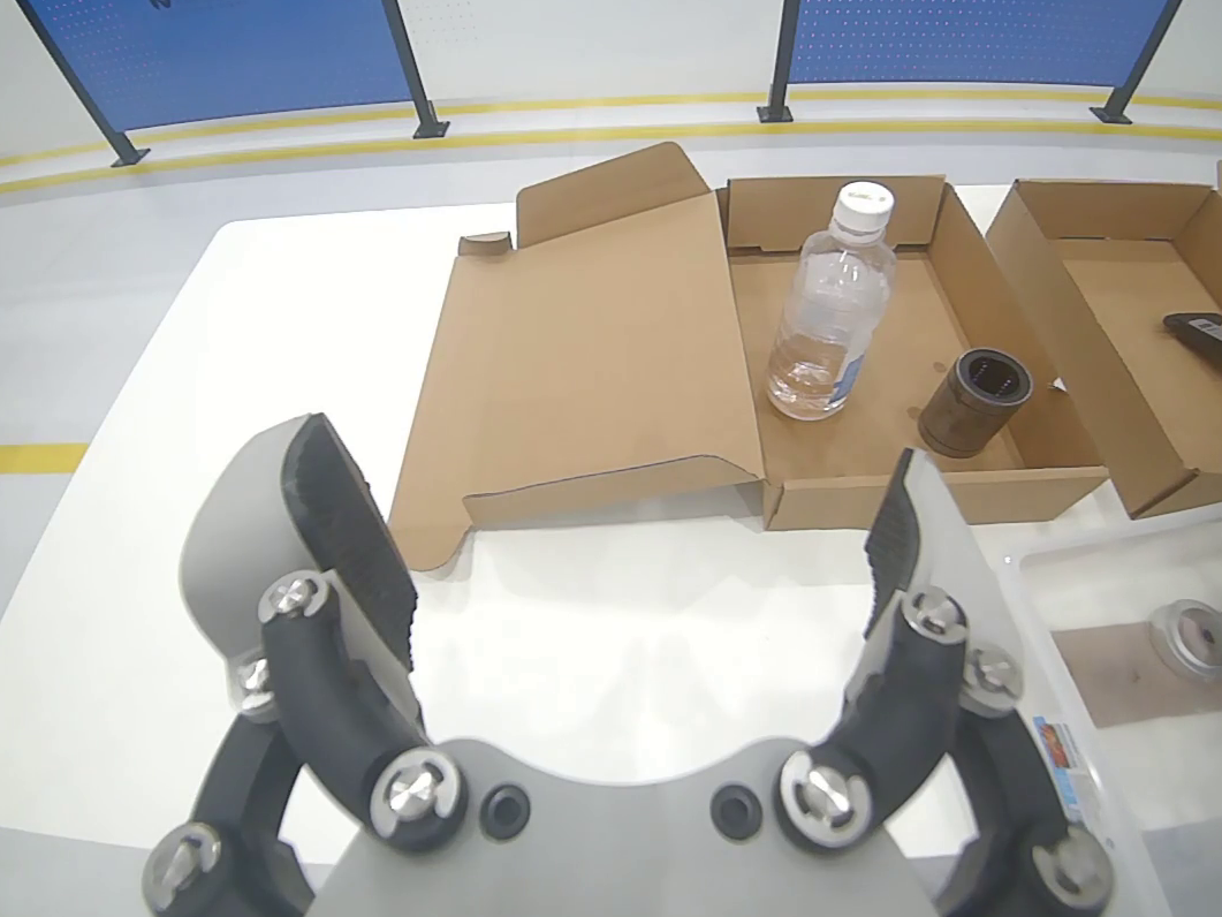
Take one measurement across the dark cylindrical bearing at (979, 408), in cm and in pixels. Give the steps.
Physical span ≈ 5.0 cm
Edge pixels: (944, 377), (1001, 428)
Span in pixels = sqrt((1001 - 944)^2 + (428 - 377)^2) = 76 px
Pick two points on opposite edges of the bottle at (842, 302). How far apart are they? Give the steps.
Physical span ≈ 5.7 cm
Edge pixels: (791, 286), (881, 315)
Span in pixels = sqrt((881 - 791)^2 + (315 - 286)^2) = 95 px
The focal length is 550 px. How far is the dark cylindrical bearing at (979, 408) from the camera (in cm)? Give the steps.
Depth = focal length * physical span / span in pixels = 550 * 5.0 / 76 = 36.2 cm
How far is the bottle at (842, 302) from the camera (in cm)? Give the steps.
Depth = focal length * physical span / span in pixels = 550 * 5.7 / 95 = 33.0 cm
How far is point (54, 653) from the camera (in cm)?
36.2
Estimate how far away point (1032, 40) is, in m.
2.040
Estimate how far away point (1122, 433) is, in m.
0.380
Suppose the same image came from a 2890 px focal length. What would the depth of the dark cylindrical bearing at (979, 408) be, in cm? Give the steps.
Depth = focal length * physical span / span in pixels = 2890 * 5.0 / 76 = 190.1 cm
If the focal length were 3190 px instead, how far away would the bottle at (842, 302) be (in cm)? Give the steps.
Depth = focal length * physical span / span in pixels = 3190 * 5.7 / 95 = 191.4 cm
